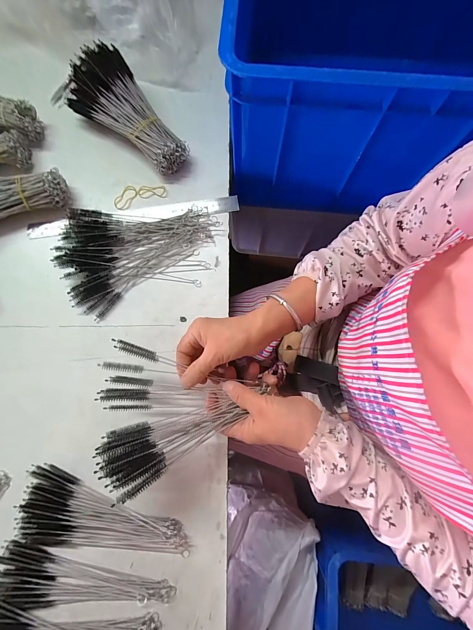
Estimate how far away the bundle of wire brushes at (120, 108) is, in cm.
43.0
